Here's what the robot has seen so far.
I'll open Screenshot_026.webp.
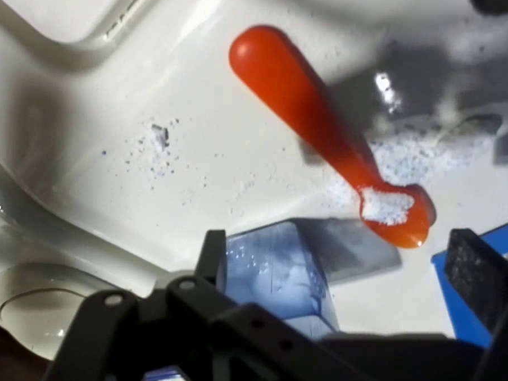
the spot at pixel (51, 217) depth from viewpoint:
10.0 inches
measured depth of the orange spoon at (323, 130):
7.6 inches
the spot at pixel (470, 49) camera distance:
6.4 inches
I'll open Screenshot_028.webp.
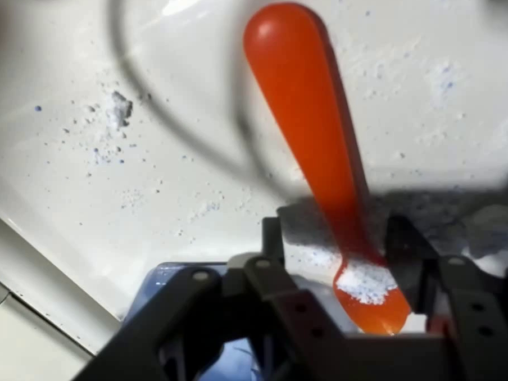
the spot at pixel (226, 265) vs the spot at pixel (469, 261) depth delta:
2.9 inches
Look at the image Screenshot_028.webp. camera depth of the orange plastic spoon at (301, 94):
5.2 inches
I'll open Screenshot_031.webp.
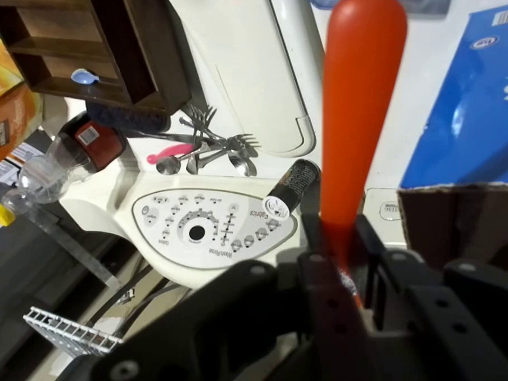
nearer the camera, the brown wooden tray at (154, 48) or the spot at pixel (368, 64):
the spot at pixel (368, 64)
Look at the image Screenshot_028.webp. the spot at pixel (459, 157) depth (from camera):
5.7 inches
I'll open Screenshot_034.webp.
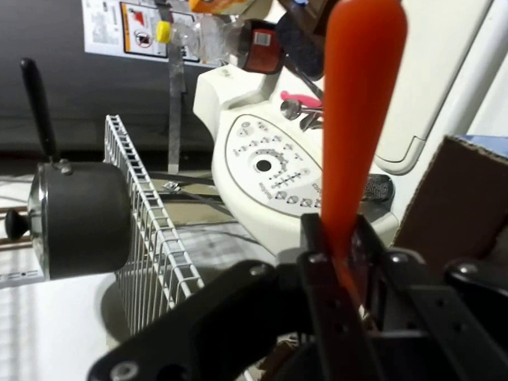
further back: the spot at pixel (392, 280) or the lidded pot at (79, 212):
the lidded pot at (79, 212)
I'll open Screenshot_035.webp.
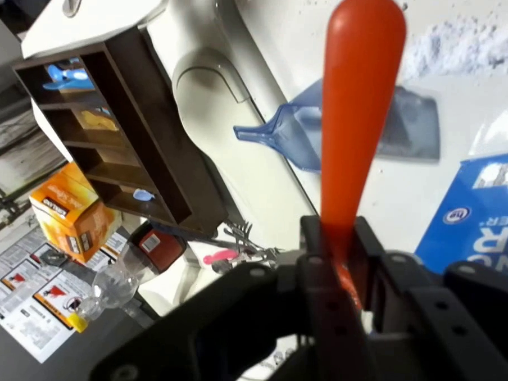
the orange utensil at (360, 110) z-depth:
4.2 inches
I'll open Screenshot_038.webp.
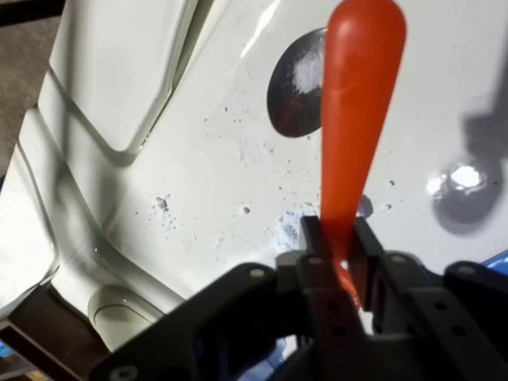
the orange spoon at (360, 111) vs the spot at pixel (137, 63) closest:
the orange spoon at (360, 111)
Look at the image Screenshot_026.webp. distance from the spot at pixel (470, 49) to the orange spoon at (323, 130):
2.6 inches
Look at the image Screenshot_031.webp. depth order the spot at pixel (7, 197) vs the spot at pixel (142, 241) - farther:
the spot at pixel (142, 241)
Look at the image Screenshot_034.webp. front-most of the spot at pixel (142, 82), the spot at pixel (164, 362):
the spot at pixel (164, 362)
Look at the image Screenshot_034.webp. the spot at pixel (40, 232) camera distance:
24.1 inches
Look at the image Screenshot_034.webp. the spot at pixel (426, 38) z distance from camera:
20.3 inches
